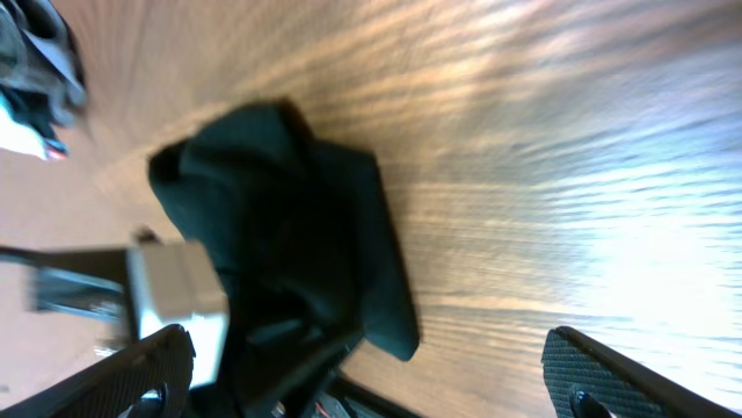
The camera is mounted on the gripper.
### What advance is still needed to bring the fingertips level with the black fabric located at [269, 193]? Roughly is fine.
14 cm

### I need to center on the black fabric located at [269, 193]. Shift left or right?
Left

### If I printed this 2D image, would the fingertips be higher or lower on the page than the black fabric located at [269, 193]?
Lower

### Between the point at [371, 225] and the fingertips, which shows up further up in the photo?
The point at [371, 225]

